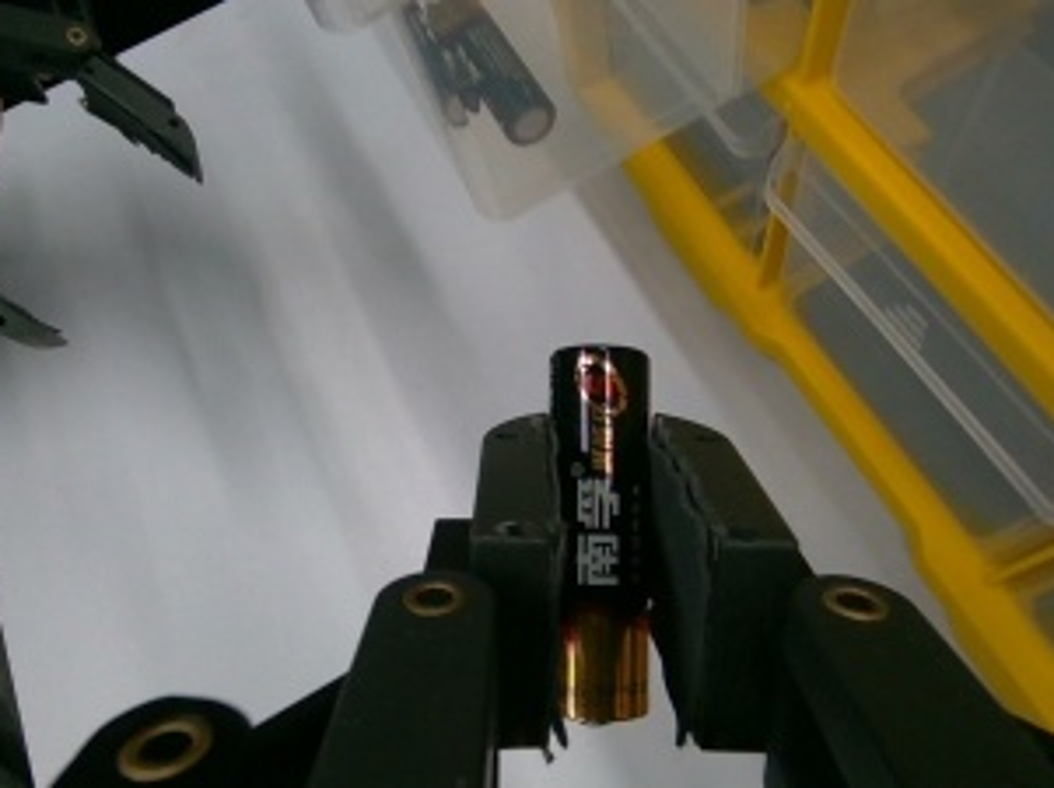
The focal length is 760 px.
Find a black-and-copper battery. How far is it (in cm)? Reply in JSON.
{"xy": [600, 372], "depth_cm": 10.5}
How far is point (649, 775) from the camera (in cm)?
24.4
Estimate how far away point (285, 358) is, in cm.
32.4
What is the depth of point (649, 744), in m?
0.247
